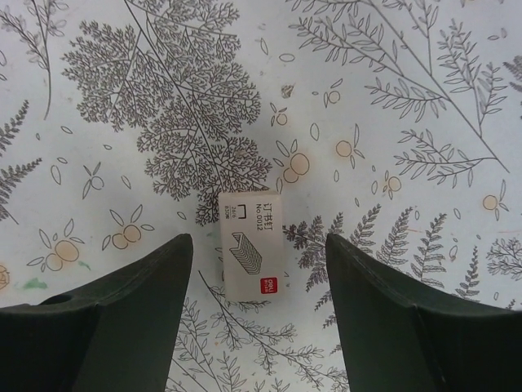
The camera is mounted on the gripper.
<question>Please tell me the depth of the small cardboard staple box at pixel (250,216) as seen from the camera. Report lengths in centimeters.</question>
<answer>I'd estimate 15.5 centimeters.</answer>
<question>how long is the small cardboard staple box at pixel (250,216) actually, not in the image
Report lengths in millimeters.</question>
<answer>around 55 millimeters</answer>
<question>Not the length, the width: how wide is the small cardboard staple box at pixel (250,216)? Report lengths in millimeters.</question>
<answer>Around 30 millimeters, I'd say.</answer>
